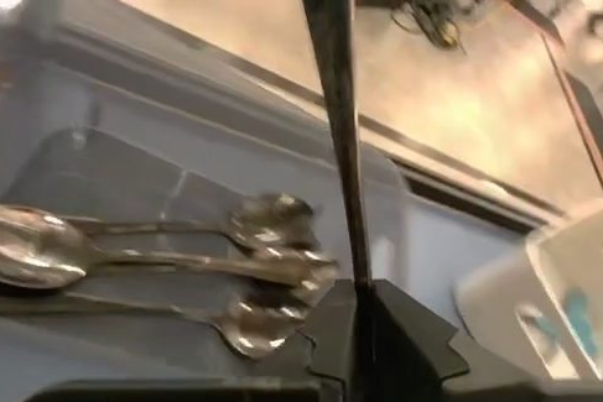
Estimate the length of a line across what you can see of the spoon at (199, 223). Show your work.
Actual span ≈ 13.3 cm
Edges: (81, 228), (312, 220)
Span in pixels = √((312 − 81)² + (228 − 220)²) = 231 px
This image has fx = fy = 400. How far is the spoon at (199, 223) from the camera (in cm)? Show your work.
Distance from the camera = focal length × actual span / span in pixels = 400 × 13.3 / 231 = 23.0 cm
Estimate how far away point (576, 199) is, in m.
2.688
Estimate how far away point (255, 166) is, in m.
0.296
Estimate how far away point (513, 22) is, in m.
3.718
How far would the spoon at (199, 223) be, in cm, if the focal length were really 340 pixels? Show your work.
Distance from the camera = focal length × actual span / span in pixels = 340 × 13.3 / 231 = 19.6 cm
